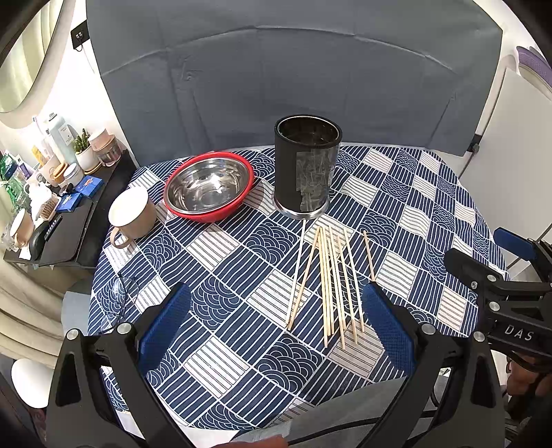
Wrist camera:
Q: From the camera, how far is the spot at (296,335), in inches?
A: about 11.0 in
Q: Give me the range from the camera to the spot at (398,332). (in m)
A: about 0.068 m
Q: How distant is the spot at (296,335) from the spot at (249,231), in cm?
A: about 20.1 cm
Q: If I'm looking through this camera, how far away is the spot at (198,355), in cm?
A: about 25.7 cm
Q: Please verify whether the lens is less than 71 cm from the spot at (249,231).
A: yep
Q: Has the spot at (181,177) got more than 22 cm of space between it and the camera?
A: yep
